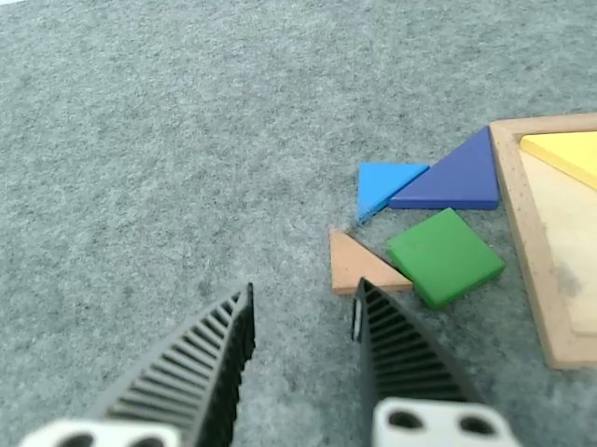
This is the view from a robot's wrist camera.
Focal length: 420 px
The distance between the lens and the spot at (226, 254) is 18.5 cm.
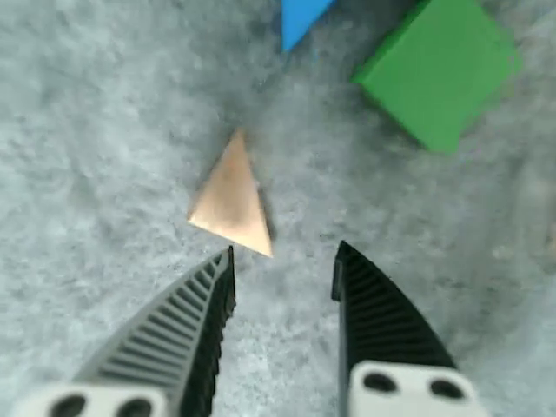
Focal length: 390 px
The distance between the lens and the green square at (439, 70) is 10.8 cm.
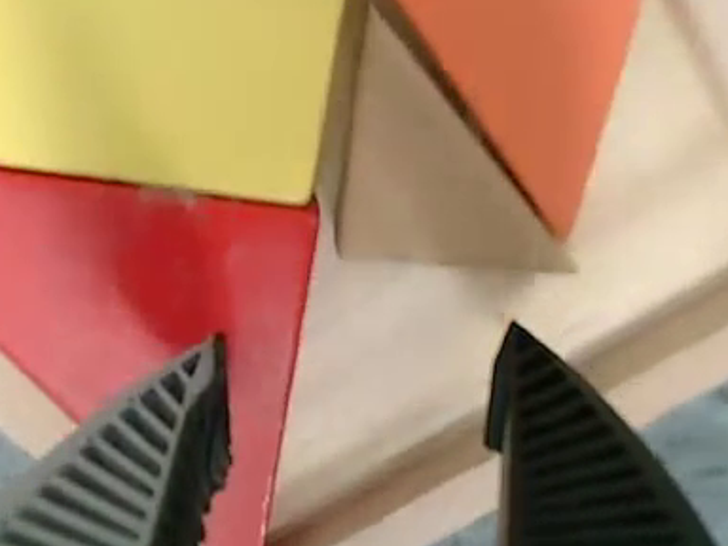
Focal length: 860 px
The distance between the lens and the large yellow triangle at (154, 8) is 9.8 cm.
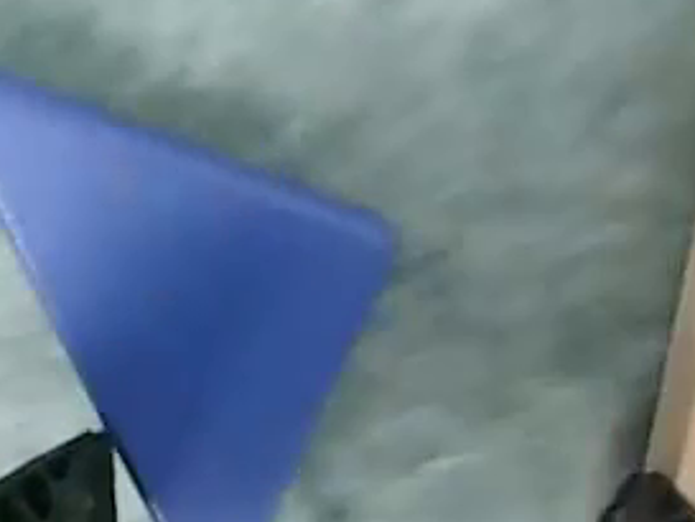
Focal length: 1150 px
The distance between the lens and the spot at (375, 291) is 12.7 cm.
